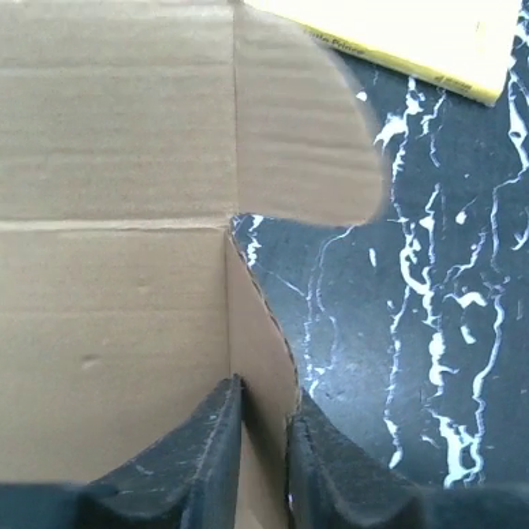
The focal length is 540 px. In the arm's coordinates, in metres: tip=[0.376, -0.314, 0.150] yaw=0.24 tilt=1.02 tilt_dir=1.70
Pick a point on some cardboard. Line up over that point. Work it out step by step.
Cardboard: pixel (52, 160)
Where the gripper would land: (223, 402)
Gap right in the image ~ -0.087 m
Gap up in the image ~ 0.118 m
Image right, in the arm's axes = (cos(yaw), sin(yaw)) = (cos(0.24), sin(0.24)) = (0.971, 0.238)
Image up, in the arm's axes = (-sin(yaw), cos(yaw)) = (-0.238, 0.971)
Move = gap right * image right + gap up * image up = -0.087 * (0.971, 0.238) + 0.118 * (-0.238, 0.971) = (-0.113, 0.094) m
Goal = tip + move = (0.376, -0.314) + (-0.113, 0.094) = (0.263, -0.220) m
Distance to move = sqrt((-0.113)**2 + 0.094**2) = 0.147 m
Lined up to begin with (within 0.02 m)? 0.147 >= 0.02, so no
